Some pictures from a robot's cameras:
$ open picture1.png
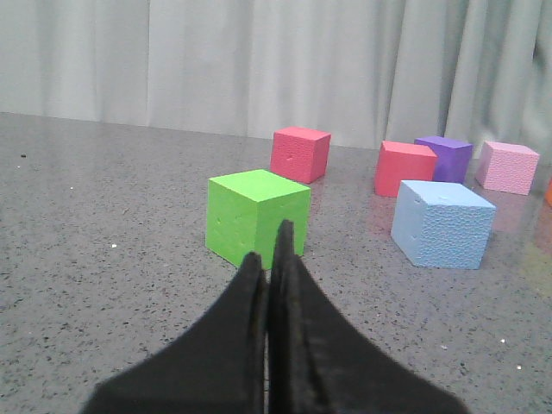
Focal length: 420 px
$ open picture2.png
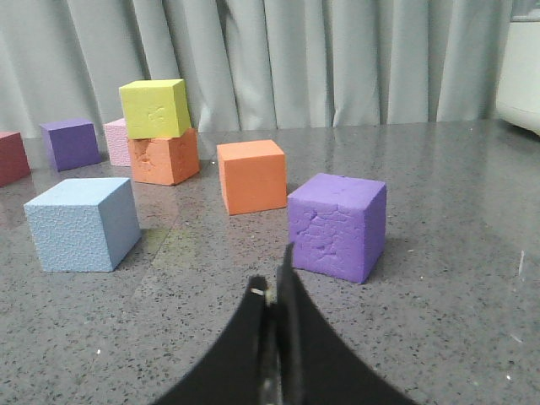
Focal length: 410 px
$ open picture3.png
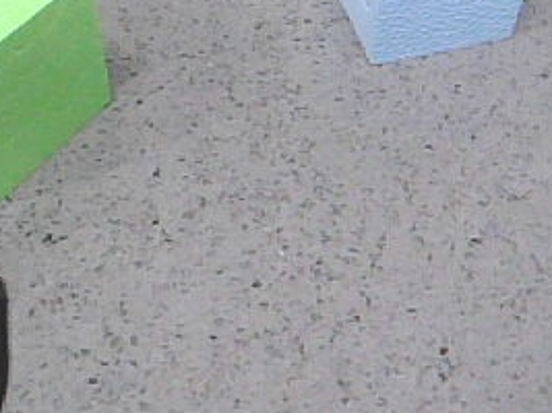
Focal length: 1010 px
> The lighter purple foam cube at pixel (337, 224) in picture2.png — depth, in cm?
28.9 centimetres
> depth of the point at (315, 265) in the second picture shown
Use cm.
31.2 centimetres
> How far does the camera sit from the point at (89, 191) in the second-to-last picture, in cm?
34.0 centimetres
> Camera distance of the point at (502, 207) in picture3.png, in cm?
34.2 centimetres
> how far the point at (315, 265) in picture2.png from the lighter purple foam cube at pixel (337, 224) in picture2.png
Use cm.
4.1 centimetres
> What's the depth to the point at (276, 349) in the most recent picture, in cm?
31.1 centimetres
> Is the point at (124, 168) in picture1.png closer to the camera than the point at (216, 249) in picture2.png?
No
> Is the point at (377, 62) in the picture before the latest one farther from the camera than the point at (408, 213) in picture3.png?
Yes
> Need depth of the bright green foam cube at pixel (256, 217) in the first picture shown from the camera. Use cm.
30.8 centimetres
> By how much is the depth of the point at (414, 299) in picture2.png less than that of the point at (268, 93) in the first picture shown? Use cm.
49.5 centimetres
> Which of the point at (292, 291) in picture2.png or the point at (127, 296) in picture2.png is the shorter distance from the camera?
The point at (292, 291) in picture2.png
